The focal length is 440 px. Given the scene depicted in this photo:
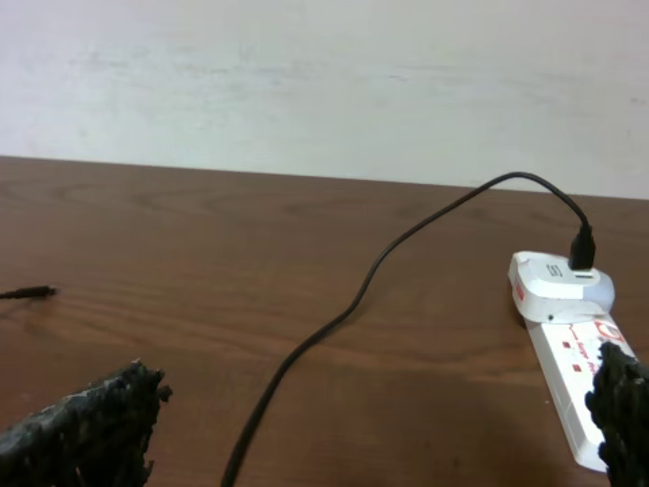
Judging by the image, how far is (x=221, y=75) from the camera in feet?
1.892

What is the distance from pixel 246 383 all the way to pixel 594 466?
22.5 centimetres

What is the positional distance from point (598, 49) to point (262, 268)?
460mm

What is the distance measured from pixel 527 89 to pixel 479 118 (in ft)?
0.218

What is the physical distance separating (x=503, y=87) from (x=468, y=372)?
380 millimetres

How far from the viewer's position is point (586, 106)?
1.702 feet

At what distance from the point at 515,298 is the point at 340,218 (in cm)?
23.3

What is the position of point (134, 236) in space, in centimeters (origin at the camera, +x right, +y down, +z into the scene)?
(-20.4, -0.8, 49.5)

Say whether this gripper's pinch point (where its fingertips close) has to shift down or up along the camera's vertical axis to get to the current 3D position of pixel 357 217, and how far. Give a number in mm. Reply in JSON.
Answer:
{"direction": "up", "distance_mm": 66}

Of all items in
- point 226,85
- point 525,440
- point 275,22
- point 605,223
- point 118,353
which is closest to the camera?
point 525,440

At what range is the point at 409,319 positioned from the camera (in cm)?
36.1

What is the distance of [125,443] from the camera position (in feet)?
0.287

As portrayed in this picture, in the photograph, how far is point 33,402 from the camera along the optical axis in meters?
0.307

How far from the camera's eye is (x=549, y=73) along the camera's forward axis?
50.8 cm

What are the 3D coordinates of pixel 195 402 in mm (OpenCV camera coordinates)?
(-85, 105, 300)

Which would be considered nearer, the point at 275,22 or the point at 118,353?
the point at 118,353

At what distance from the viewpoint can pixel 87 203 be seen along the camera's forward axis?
1.862 ft

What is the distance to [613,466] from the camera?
84mm

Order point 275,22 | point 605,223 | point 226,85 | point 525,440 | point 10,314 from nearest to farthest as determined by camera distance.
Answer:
point 525,440 < point 10,314 < point 605,223 < point 275,22 < point 226,85

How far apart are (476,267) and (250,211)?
270 millimetres

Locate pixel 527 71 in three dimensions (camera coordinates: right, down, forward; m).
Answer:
(0.248, -0.211, 0.512)

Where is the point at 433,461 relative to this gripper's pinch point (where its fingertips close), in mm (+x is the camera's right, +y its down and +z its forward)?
(56, 94, 158)

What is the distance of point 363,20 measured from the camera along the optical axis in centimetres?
51.7

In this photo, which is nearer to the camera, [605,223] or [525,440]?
[525,440]

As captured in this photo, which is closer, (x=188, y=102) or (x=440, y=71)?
(x=440, y=71)

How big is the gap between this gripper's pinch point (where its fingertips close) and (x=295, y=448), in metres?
0.196

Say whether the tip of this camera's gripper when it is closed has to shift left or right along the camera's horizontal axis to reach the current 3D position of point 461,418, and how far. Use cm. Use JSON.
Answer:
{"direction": "right", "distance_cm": 8.1}
